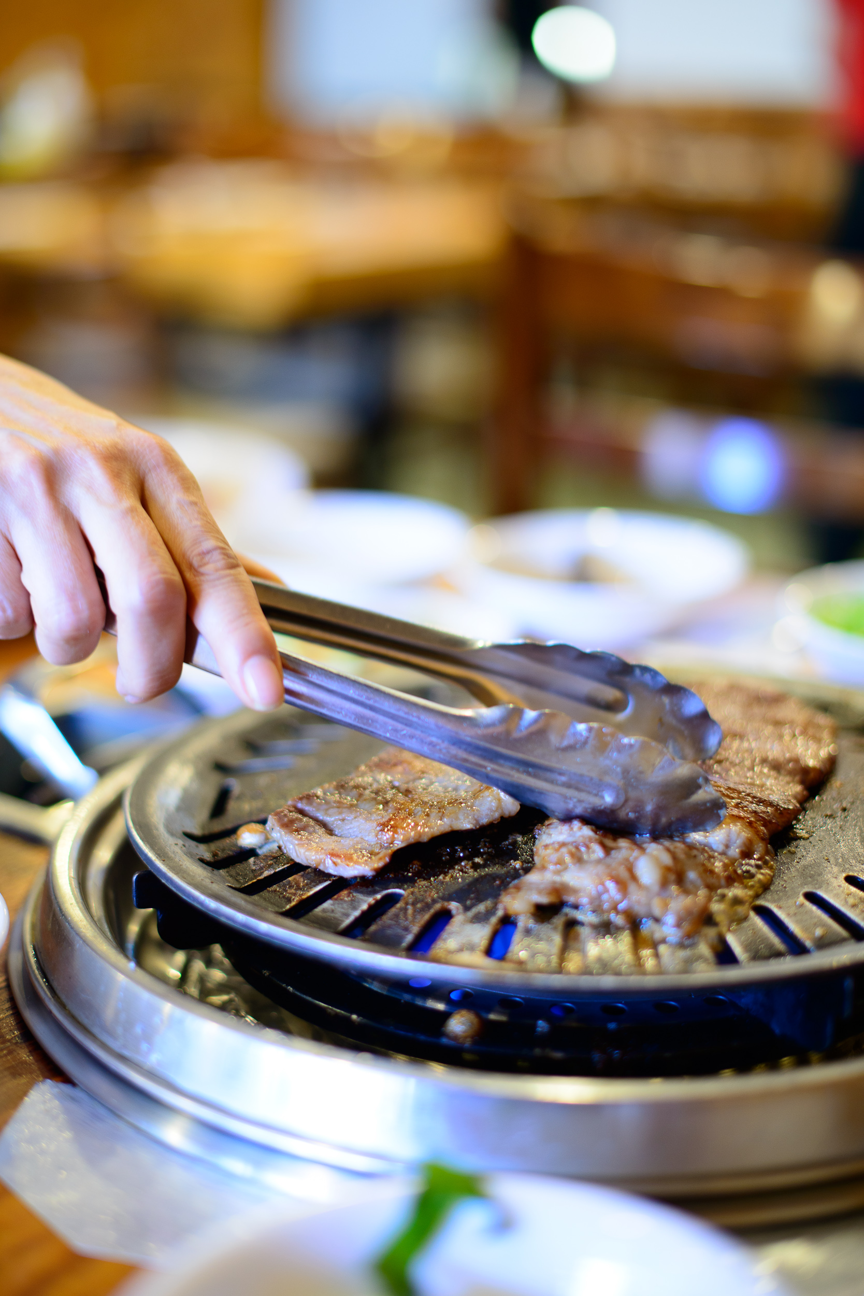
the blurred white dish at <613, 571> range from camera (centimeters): 80.0
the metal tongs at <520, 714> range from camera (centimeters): 48.0
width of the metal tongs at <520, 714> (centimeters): 3.9
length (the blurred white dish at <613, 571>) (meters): 0.134
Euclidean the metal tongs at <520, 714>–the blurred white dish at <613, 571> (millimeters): 329
